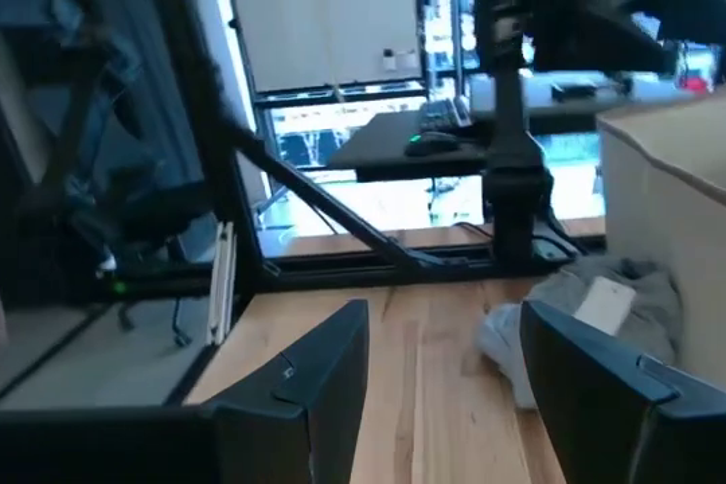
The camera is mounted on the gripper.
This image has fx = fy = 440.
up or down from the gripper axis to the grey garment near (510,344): Down.
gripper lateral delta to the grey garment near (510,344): 8 cm right.
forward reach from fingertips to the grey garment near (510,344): 25 cm.
